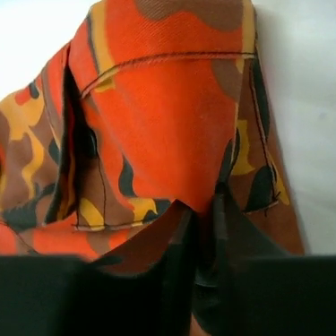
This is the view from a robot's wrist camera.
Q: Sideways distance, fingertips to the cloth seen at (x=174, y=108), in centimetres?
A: Best guess: 1.1 centimetres left.
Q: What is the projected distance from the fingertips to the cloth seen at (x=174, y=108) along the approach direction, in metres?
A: Something like 0.008 metres.
